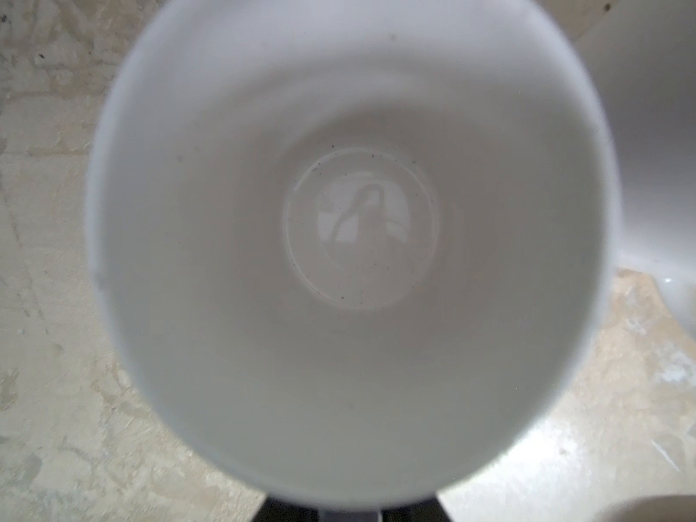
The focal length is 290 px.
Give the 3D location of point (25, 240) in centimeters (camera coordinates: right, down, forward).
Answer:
(-16.2, -1.0, 15.1)

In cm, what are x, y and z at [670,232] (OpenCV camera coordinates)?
(7.4, -0.6, 6.5)

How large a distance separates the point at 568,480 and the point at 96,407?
23.9cm

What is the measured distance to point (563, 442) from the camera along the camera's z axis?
0.137 metres

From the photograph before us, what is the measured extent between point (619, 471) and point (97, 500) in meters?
0.267

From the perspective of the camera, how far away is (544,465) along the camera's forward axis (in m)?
0.139

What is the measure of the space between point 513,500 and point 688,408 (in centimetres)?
8.7

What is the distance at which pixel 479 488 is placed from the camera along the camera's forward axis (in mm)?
144

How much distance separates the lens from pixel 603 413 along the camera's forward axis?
0.133 m

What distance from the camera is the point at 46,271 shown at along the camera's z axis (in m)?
0.152

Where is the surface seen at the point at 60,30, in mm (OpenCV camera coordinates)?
(-133, -100, 136)

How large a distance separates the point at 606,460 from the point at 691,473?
37 mm

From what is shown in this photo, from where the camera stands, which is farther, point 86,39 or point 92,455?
point 92,455

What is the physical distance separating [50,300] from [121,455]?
8.4cm

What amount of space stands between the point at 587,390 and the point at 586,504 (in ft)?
0.175

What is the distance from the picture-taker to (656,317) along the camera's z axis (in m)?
0.126

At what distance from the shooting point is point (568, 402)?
134 mm

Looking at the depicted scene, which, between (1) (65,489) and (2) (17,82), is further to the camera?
(1) (65,489)

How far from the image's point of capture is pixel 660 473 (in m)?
0.135

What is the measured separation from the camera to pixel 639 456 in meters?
0.134

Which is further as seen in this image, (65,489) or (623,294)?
(65,489)
